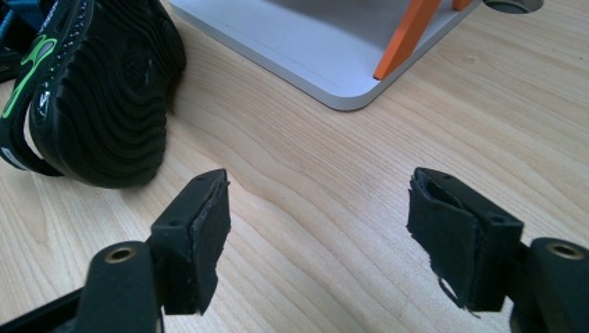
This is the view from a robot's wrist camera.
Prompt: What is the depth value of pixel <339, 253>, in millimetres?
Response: It's roughly 160 millimetres from the lens.

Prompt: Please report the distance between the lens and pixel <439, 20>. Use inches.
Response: Roughly 9.4 inches.

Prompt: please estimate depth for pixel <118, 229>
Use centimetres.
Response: About 17.8 centimetres from the camera.

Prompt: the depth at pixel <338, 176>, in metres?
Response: The camera is 0.185 metres from pixel <338, 176>.

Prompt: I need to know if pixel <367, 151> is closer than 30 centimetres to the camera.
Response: yep

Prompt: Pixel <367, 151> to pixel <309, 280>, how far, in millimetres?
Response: My estimate is 87 millimetres.

